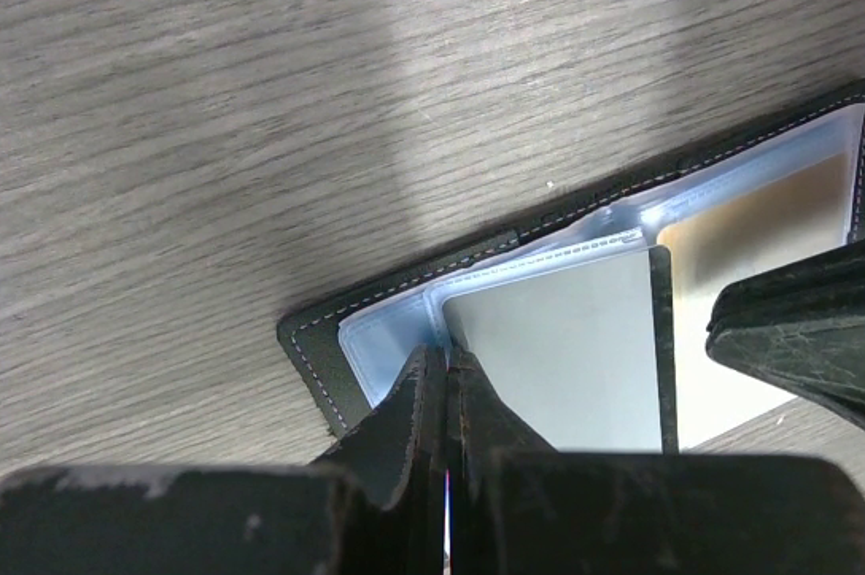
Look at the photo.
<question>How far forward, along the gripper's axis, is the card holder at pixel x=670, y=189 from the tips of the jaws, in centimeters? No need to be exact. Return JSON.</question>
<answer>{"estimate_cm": 3}</answer>
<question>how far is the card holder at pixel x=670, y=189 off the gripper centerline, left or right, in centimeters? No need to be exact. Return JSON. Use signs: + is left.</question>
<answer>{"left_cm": -5}</answer>
